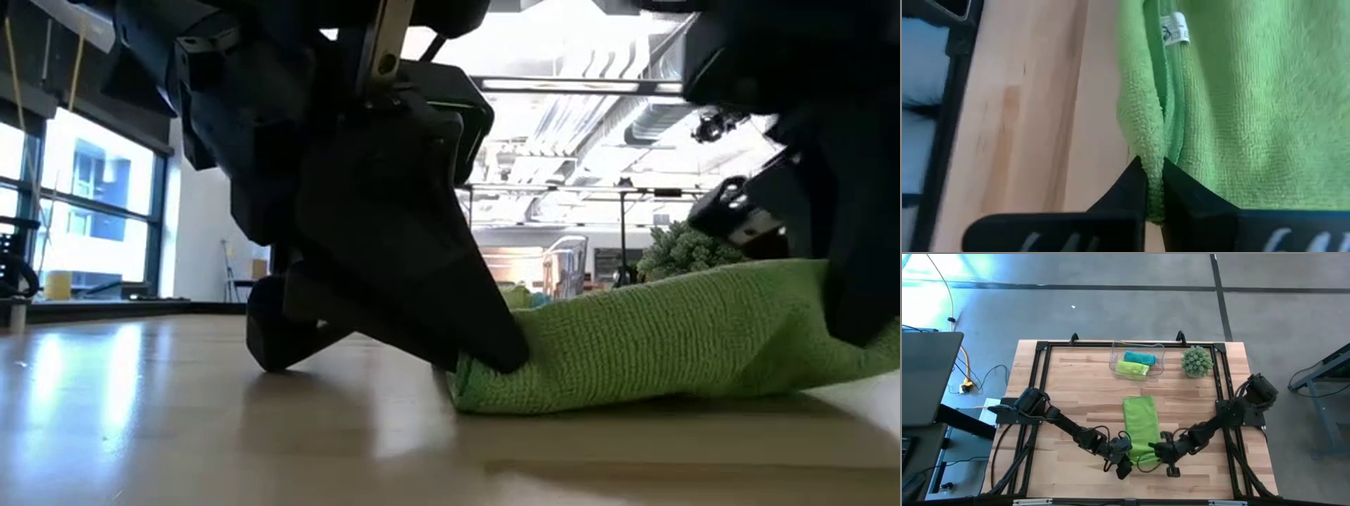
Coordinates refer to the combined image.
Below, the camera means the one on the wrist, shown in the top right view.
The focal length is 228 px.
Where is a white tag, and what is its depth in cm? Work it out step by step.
Pixel: (1173, 28)
Edges: (1162, 29), (1187, 26)
Size in the image = √((1187 − 1162)² + (29 − 26)²) = 25 px
Real size ≈ 1.6 cm
Distance = focal length × real size / size in the image = 228 × 1.6 / 25 = 14.6 cm
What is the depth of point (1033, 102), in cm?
16.4
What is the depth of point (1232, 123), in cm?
12.2
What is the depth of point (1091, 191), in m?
0.143
